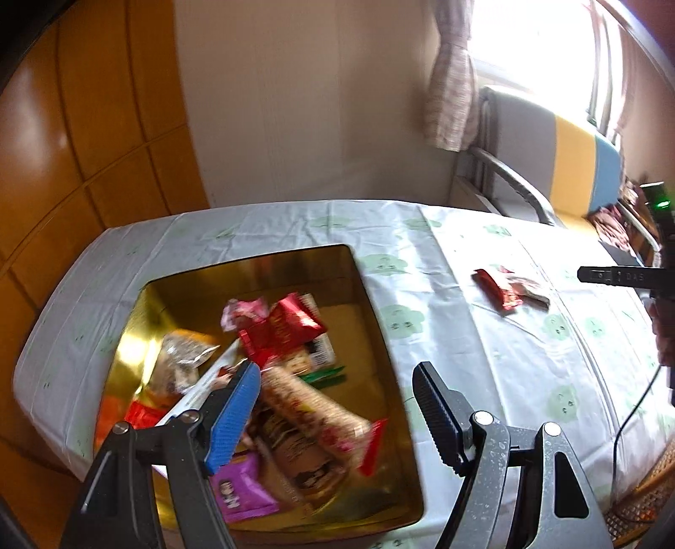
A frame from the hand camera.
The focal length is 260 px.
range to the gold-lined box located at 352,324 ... 28cm
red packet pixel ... 291,325
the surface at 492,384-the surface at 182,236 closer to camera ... the surface at 492,384
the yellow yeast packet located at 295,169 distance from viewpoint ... no yellow yeast packet visible
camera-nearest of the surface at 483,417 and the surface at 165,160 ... the surface at 483,417
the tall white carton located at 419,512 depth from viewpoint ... no tall white carton in view
